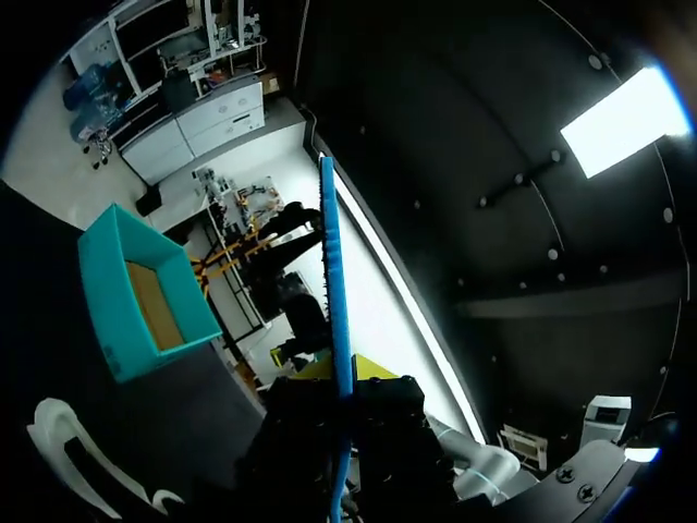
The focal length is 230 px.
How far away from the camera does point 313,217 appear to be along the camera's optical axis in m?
2.309

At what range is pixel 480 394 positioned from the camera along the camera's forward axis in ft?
10.058

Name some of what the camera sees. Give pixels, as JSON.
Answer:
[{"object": "shoe", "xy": [65, 437]}, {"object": "insole", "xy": [332, 283]}]

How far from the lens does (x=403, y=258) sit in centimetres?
317.6

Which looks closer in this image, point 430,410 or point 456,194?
point 456,194

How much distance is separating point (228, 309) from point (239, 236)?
1.010 m

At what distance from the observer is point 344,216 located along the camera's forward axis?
3.468 m

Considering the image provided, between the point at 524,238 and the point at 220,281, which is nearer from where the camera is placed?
the point at 524,238

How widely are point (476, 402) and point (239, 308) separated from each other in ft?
13.531

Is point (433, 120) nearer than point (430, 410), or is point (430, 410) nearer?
point (433, 120)

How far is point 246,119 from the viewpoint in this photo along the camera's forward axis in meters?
2.363

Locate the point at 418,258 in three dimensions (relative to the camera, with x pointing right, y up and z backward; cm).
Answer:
(104.7, 12.0, -322.1)

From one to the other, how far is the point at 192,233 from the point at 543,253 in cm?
434.2

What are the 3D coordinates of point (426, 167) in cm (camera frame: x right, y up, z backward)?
(100.0, 124.9, -256.7)

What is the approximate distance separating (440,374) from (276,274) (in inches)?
120.29

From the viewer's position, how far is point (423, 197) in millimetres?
2938

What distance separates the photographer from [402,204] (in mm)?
3304

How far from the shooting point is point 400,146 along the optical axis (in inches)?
107.73
